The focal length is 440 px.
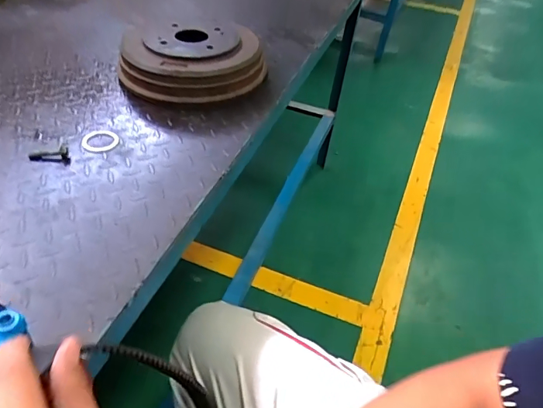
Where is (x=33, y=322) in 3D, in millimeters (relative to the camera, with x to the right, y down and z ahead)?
(-232, 115, 430)

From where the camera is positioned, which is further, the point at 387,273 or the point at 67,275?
the point at 387,273

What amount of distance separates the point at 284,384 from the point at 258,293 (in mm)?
790

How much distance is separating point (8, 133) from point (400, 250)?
1243mm

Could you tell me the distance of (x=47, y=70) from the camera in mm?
820

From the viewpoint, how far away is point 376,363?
3.927 ft

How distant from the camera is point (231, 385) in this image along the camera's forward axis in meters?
0.535

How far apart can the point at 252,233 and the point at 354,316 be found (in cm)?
84.7

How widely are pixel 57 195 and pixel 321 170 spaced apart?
1441 millimetres

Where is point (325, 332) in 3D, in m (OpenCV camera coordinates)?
(0.157, 0.372, 1.280)

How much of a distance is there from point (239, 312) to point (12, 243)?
308 mm

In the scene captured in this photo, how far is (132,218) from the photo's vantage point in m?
0.548

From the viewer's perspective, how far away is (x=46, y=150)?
0.638 m

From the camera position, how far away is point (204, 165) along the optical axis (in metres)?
0.646

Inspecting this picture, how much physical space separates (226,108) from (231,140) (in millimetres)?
102

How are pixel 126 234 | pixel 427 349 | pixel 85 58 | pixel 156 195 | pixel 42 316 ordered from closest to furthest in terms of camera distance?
1. pixel 42 316
2. pixel 126 234
3. pixel 156 195
4. pixel 85 58
5. pixel 427 349

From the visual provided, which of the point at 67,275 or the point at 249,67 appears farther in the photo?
the point at 249,67

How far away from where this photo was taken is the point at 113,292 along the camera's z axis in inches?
18.24

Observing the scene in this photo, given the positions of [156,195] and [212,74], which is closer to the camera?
[156,195]

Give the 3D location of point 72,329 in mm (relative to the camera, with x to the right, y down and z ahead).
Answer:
(-192, 121, 426)

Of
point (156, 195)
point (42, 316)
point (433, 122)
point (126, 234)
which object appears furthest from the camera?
point (433, 122)

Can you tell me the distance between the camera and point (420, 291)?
143.9 cm

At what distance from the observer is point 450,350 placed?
4.353 ft
